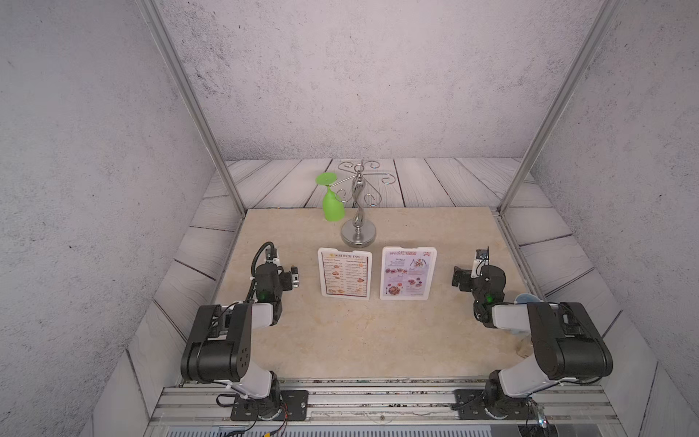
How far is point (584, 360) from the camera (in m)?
0.446
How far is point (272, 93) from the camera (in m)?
0.893
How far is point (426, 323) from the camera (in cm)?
90.2
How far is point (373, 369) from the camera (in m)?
0.814
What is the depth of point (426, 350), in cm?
84.8
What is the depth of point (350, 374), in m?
0.805
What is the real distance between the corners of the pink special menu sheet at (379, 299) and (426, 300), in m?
0.162
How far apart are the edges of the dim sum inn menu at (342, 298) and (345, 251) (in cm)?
20.2
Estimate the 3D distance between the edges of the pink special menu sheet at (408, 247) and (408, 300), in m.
0.207
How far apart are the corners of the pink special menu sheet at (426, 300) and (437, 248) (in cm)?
21.0
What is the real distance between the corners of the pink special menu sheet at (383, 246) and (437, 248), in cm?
16.7
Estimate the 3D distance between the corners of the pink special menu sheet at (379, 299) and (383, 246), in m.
0.211
